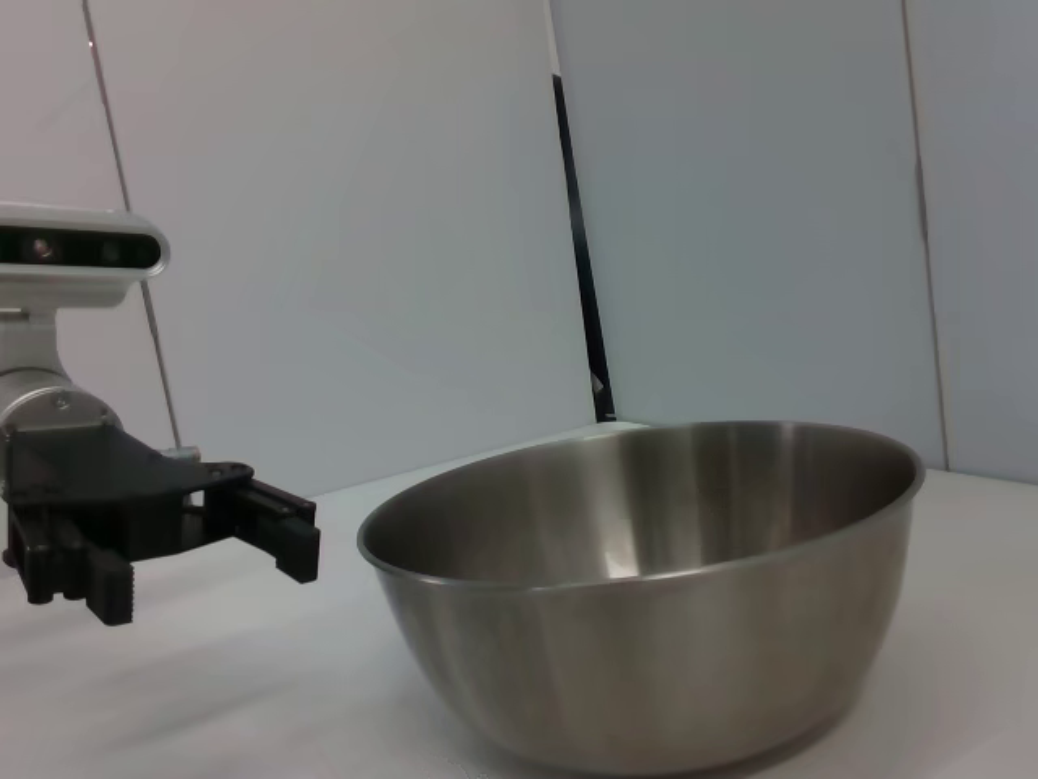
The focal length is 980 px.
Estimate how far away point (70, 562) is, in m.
0.328
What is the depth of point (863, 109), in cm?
65.3
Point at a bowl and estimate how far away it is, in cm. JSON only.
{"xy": [643, 601], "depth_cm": 28.6}
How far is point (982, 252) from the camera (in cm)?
60.2
